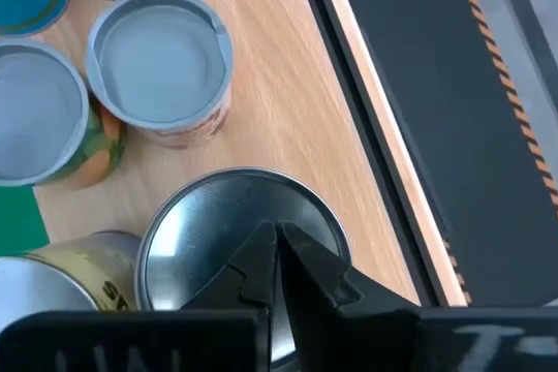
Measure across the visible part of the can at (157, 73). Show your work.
Physical size ≈ 6.4 cm
Opposite edges: (87, 73), (230, 73)
Apparent size = 230 - 87 = 143 px
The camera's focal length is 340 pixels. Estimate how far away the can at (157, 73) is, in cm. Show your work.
Distance = focal length · physical size / apparent size = 340 · 6.4 / 143 = 15.2 cm
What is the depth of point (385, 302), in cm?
6.0
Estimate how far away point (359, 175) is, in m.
0.209
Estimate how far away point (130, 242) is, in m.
0.179
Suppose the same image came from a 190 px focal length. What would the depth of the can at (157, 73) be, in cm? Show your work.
Distance = focal length · physical size / apparent size = 190 · 6.4 / 143 = 8.5 cm
